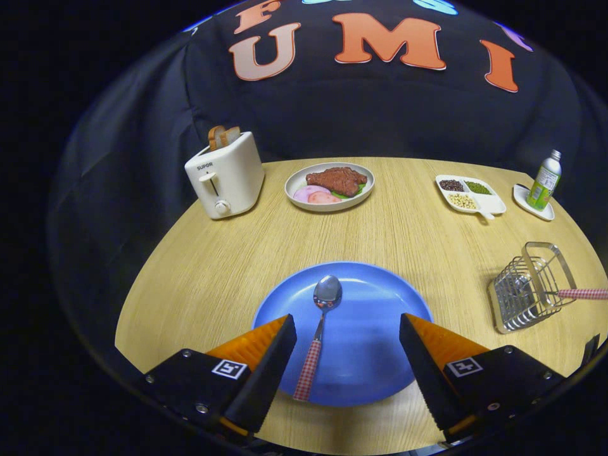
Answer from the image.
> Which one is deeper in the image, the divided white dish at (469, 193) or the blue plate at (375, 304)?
the divided white dish
